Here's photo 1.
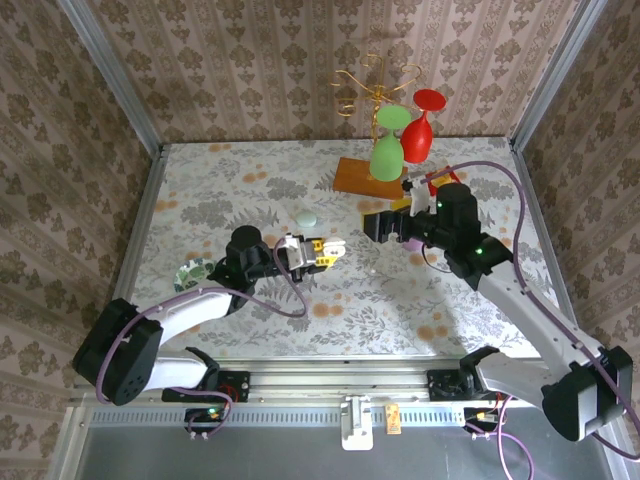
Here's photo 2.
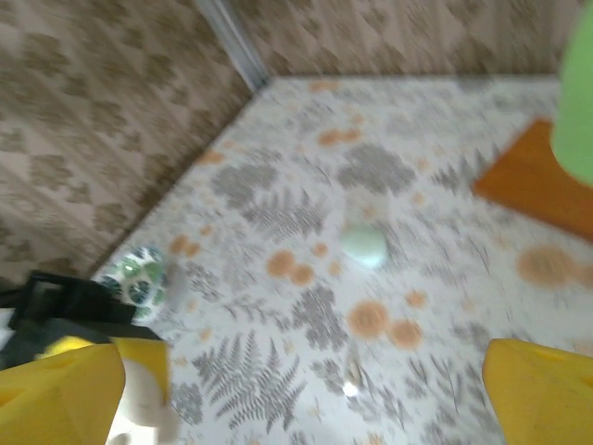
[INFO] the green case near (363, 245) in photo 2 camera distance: 40.6 cm
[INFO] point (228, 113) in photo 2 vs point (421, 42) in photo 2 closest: point (421, 42) in photo 2
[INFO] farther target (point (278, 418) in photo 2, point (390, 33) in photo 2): point (390, 33) in photo 2
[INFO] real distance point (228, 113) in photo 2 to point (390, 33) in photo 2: 42.8 cm
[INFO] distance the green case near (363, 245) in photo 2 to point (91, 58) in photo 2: 59.5 cm
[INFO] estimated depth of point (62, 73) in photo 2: 61.7 cm
